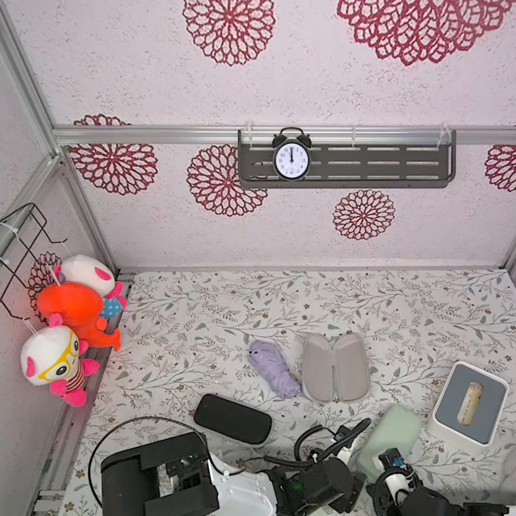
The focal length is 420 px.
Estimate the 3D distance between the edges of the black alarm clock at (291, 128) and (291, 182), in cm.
12.6
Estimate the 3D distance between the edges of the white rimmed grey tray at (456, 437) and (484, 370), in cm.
18.3
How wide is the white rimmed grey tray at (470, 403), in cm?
13.5
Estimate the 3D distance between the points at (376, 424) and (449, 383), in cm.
19.2
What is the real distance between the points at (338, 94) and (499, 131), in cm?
38.4
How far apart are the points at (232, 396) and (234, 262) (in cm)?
45.5
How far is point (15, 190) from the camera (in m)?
0.855
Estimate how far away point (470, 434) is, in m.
0.866
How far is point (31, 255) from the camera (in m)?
0.835
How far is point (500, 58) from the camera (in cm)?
84.5
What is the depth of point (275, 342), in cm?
107.7
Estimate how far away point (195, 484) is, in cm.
46.5
